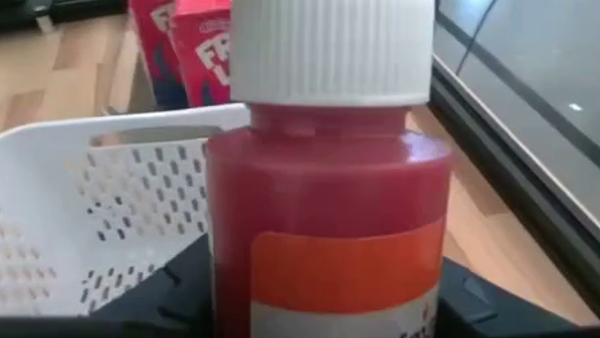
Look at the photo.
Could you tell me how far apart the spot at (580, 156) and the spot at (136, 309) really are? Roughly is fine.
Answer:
Approximately 173 centimeters
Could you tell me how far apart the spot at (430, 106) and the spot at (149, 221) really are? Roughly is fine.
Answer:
Approximately 22 centimeters
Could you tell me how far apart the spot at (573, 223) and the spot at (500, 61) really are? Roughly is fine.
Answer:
Approximately 191 centimeters
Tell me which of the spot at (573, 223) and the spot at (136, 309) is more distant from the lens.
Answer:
The spot at (573, 223)
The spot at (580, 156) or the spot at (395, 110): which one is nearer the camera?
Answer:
The spot at (395, 110)
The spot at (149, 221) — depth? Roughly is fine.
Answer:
Approximately 23 centimeters
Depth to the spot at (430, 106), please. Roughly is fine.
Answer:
Approximately 33 centimeters
